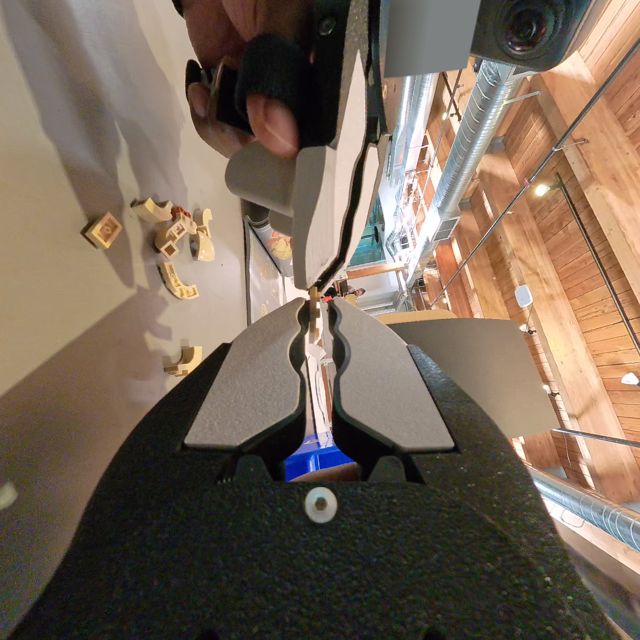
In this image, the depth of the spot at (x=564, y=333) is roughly 3.0 m.
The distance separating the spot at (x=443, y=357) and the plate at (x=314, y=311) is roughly 0.6 m.
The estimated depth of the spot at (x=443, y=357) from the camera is 0.6 m.
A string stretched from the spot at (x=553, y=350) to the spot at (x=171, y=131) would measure 3.9 m.
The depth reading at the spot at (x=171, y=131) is 0.2 m.
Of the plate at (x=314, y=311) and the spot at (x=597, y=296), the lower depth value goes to the plate at (x=314, y=311).
